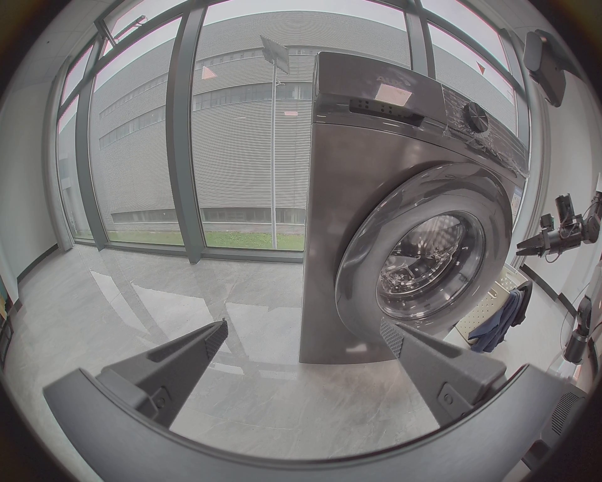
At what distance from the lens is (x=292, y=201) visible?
1007 millimetres

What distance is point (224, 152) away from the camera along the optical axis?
0.874m

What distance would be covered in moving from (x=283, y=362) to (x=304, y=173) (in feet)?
3.141

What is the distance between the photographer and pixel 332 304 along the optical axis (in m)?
0.355

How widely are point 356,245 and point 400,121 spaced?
204mm

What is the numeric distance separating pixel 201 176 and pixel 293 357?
1146 millimetres

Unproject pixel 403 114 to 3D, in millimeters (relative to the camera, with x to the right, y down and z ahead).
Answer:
(151, -186, 177)

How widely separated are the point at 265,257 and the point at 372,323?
2.872 ft

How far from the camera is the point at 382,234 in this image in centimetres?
24.2

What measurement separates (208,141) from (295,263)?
983 millimetres

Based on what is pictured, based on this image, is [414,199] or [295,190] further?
[295,190]

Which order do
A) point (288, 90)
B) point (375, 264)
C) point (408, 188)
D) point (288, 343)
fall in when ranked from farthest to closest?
1. point (288, 90)
2. point (288, 343)
3. point (375, 264)
4. point (408, 188)

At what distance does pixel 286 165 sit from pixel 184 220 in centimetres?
73.4

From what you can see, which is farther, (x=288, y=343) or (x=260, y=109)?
(x=260, y=109)

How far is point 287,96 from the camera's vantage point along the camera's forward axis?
2.384 feet

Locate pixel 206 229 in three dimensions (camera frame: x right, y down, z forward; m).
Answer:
(-0.695, -0.081, 1.110)

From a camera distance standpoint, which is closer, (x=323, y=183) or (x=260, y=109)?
(x=323, y=183)

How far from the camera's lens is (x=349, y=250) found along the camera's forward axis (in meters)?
0.254

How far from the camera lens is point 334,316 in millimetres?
374

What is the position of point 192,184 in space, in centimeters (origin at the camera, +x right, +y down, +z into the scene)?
(-72.4, -37.6, 94.7)

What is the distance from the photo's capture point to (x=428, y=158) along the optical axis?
0.205 m

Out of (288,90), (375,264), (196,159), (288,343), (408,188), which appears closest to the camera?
(408,188)

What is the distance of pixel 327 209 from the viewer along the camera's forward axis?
26.0cm
